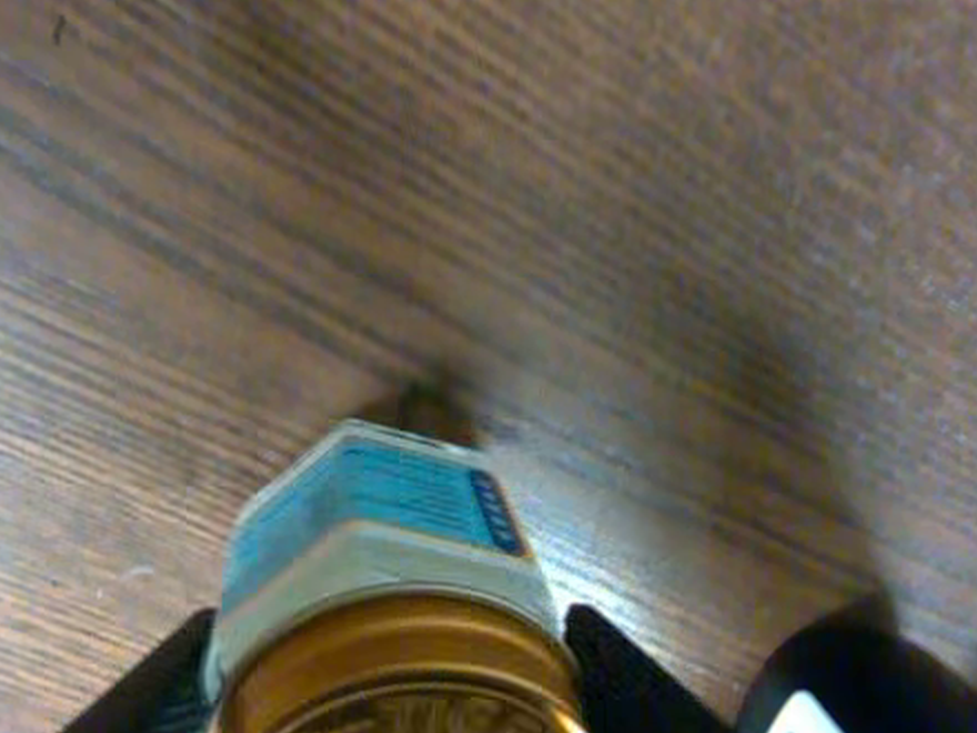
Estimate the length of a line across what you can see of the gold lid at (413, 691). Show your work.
True size ≈ 3.4 cm
Edges: (227, 691), (573, 691)
Size in pixels = 573 − 227 = 346 px
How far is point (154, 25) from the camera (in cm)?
9.0
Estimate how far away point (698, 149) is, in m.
0.10
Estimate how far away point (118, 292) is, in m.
0.10
